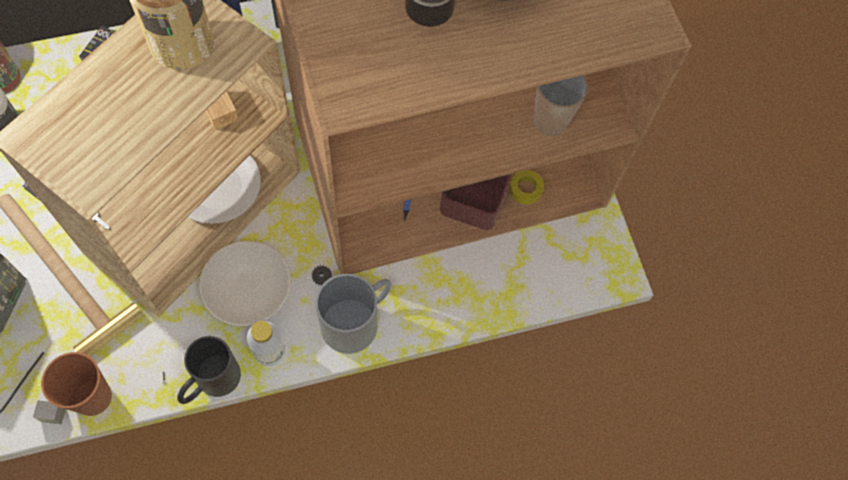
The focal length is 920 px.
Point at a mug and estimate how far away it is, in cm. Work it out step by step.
Position in the image: (349, 311)
Opposite edges: (335, 350), (358, 276)
Apparent size = √((358 − 335)² + (350 − 276)²) = 77 px
Real size ≈ 12.2 cm
Depth = focal length × real size / apparent size = 920 × 12.2 / 77 = 145.8 cm
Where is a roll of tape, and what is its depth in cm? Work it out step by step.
Position in the image: (531, 179)
Opposite edges: (511, 181), (541, 193)
Apparent size = √((541 − 511)² + (193 − 181)²) = 32 px
Real size ≈ 5.4 cm
Depth = focal length × real size / apparent size = 920 × 5.4 / 32 = 155.2 cm
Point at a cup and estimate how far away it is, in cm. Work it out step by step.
Position in the image: (559, 94)
Opposite edges: (535, 105), (579, 105)
Apparent size = 579 − 535 = 44 px
Real size ≈ 6.2 cm
Depth = focal length × real size / apparent size = 920 × 6.2 / 44 = 129.6 cm
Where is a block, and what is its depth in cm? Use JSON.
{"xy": [48, 413], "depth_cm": 133.5}
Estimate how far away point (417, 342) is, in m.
1.435
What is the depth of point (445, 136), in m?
1.313
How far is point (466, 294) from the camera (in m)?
1.469
